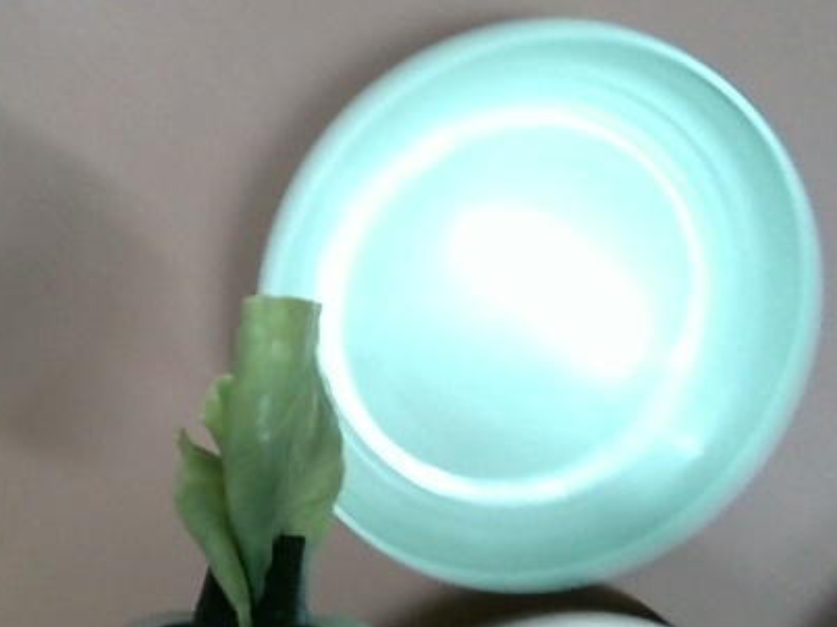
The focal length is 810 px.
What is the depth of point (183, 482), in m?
0.15
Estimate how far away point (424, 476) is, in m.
0.30
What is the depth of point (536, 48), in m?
0.26
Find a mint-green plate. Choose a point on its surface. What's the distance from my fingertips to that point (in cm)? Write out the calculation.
Where the fingertips would meet: at (261, 608), depth ≈ 16.4 cm
Mint-green plate: at (551, 237), depth ≈ 28.9 cm
Forward = object depth - fingertip depth = 28.9 - 16.4 = 12.5 cm
Right of the fingertips ≈ 9.6 cm
Down from the fingertips ≈ -8.6 cm
Distance = √(forward² + right² + down²) = √(12.5² + 9.6² + (-8.6)²) = 18.0 cm
